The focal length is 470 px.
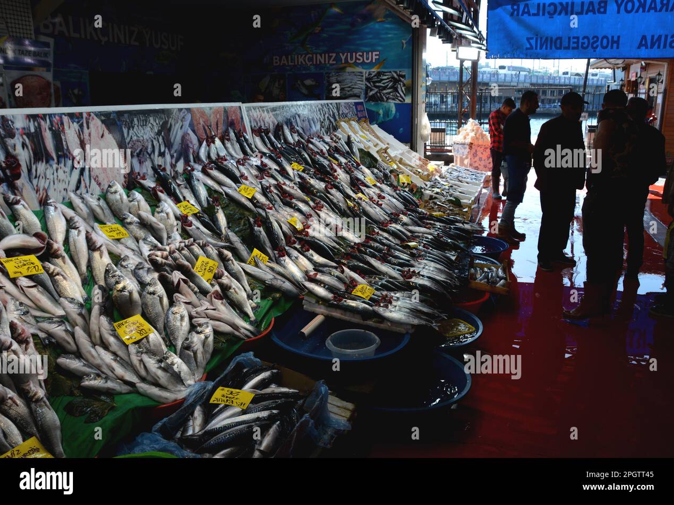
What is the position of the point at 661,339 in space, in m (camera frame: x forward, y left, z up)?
(4.66, -3.23, -0.87)

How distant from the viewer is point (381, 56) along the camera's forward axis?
9.99m

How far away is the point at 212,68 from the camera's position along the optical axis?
11053mm

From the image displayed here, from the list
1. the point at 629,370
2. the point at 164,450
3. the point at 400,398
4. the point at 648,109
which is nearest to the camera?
the point at 164,450

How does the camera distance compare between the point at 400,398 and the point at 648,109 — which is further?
the point at 648,109

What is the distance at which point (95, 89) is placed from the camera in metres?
8.64

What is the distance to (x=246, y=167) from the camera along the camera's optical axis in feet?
16.5

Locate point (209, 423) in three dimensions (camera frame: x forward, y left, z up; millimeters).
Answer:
(2379, 650, -869)

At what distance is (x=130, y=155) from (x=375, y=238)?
2551mm

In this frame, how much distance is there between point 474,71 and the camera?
48.0 feet

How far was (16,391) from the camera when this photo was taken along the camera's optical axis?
2.17 m

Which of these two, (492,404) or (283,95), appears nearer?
(492,404)

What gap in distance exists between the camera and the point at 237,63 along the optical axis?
10.8 meters

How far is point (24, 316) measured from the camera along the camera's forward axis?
2481 mm

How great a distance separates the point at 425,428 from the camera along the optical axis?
3.19m

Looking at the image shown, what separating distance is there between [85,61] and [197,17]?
129 inches

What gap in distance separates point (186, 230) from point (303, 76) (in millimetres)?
7616

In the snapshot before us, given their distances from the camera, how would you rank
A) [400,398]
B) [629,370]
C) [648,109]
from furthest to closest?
[648,109] > [629,370] > [400,398]

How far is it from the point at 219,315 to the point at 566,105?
5067 millimetres

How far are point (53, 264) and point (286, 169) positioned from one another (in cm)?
305

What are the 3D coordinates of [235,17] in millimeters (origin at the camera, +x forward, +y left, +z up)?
(10569, 2291, 5316)

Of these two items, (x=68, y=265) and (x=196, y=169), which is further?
(x=196, y=169)

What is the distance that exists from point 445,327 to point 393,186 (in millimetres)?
3365
